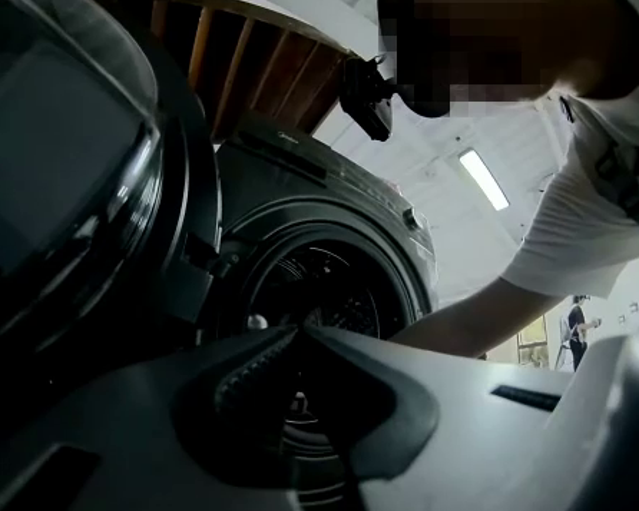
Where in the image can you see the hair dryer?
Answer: not found
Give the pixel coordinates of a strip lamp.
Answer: x=483, y=178
